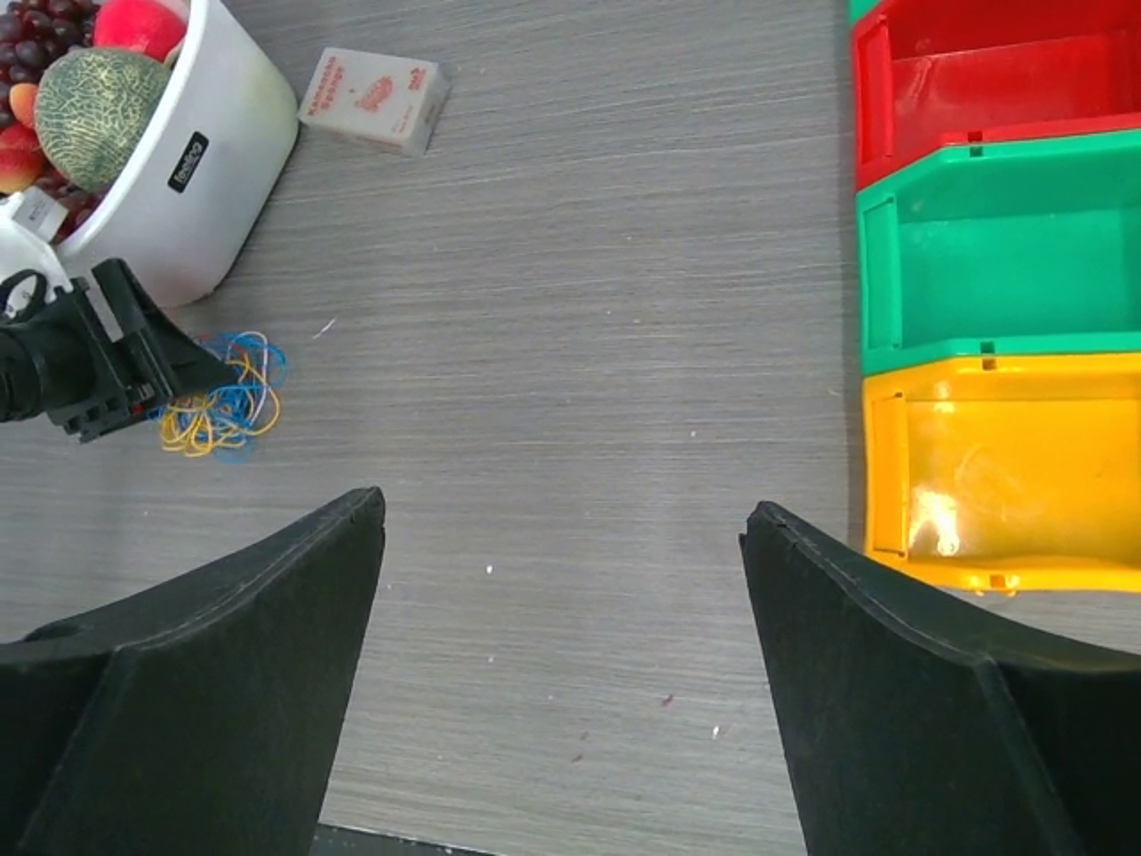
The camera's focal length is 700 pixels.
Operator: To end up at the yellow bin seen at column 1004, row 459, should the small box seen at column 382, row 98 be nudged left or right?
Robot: right
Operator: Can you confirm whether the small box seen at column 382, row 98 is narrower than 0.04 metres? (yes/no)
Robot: no
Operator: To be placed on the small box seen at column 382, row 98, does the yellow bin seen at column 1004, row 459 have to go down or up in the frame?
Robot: up
